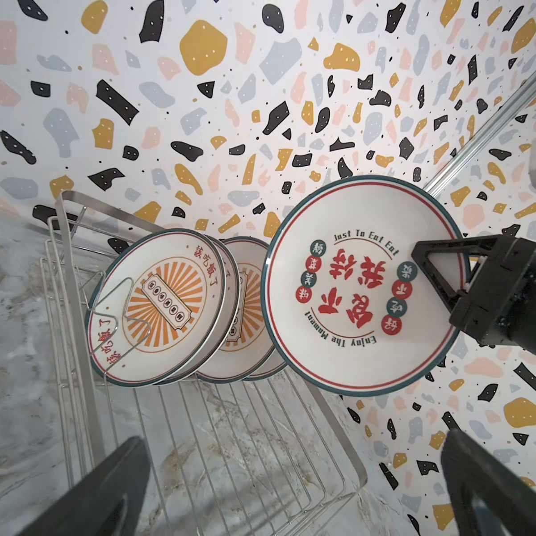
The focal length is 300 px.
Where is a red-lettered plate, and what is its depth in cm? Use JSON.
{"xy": [354, 286], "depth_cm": 29.8}
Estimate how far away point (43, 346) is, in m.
0.31
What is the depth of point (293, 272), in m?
0.31
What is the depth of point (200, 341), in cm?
30.2
